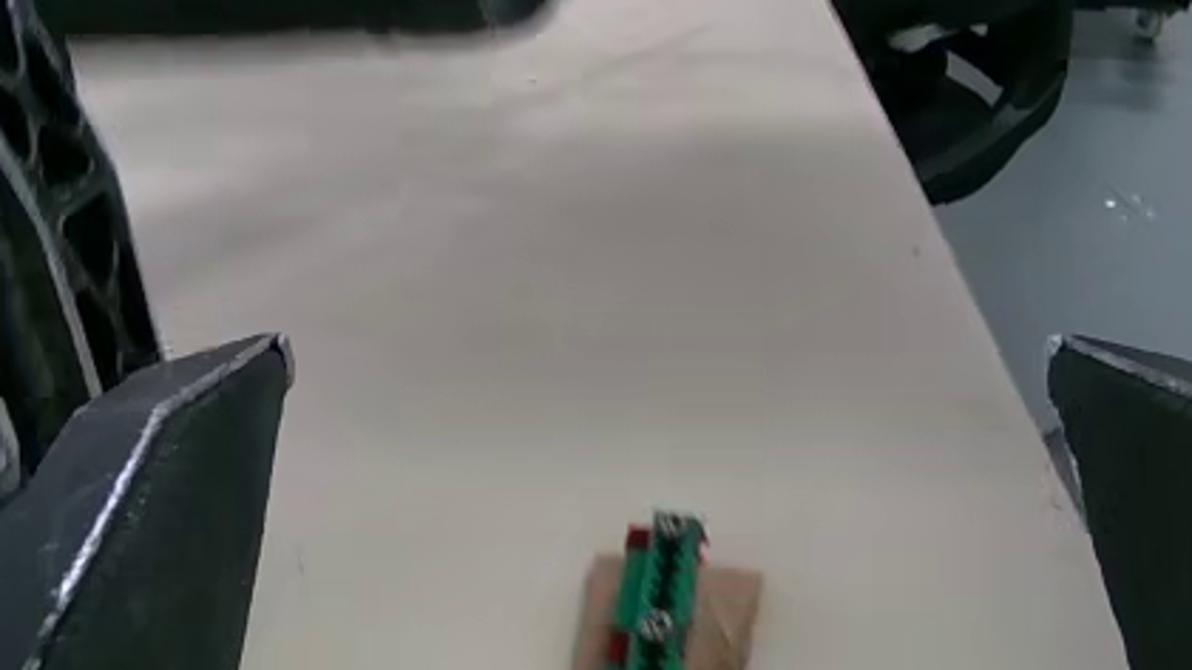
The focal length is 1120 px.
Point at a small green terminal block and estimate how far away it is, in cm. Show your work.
Location: (648, 640)
Opposite edges: (610, 655), (683, 665)
Span in pixels = √((683 − 610)² + (665 − 655)²) = 74 px
True span ≈ 1.2 cm
Depth = focal length × true span / span in pixels = 1120 × 1.2 / 74 = 18.2 cm
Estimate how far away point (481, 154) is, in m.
0.33
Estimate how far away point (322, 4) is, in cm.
24.3
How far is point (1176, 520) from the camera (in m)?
0.08
